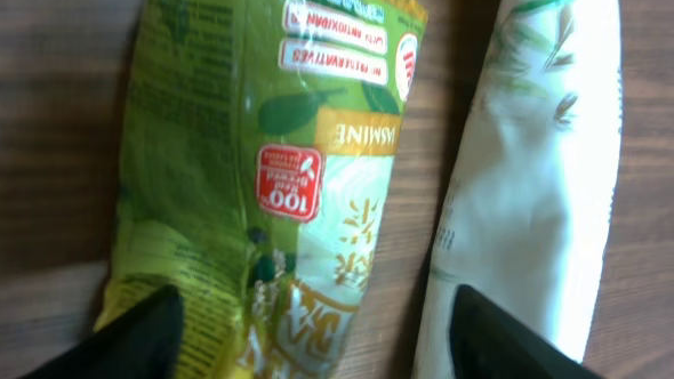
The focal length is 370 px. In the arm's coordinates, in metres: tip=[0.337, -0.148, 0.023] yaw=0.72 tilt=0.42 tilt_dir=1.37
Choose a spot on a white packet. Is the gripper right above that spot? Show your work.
White packet: at (526, 219)
Spot straight below the gripper: (306, 305)
Offset right in the image ≈ 0.070 m
Offset up in the image ≈ 0.016 m
Image right, in the arm's axes = (cos(yaw), sin(yaw)) = (cos(0.72), sin(0.72)) = (0.752, 0.659)
Image up, in the arm's axes = (-sin(yaw), cos(yaw)) = (-0.659, 0.752)
Move = offset right × image right + offset up × image up = 0.070 × (0.752, 0.659) + 0.016 × (-0.659, 0.752) = (0.042, 0.058) m
New position = tip + move = (0.337, -0.148) + (0.042, 0.058) = (0.379, -0.090) m
Distance to move = √(0.042² + 0.058²) = 0.072 m
Lined up (within 0.02 m)? 0.072 ≥ 0.02, so no
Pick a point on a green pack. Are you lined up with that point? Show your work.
Green pack: at (277, 55)
Spot straight below the gripper: (306, 305)
Offset right in the image ≈ -0.010 m
Offset up in the image ≈ 0.060 m
Image right, in the arm's axes = (cos(yaw), sin(yaw)) = (cos(0.72), sin(0.72)) = (0.752, 0.659)
Image up, in the arm's axes = (-sin(yaw), cos(yaw)) = (-0.659, 0.752)
Move = offset right × image right + offset up × image up = -0.010 × (0.752, 0.659) + 0.060 × (-0.659, 0.752) = (-0.047, 0.039) m
New position = tip + move = (0.337, -0.148) + (-0.047, 0.039) = (0.290, -0.109) m
Distance to move = √((-0.047)² + 0.039²) = 0.061 m
Lined up (within 0.02 m)? 0.061 ≥ 0.02, so no
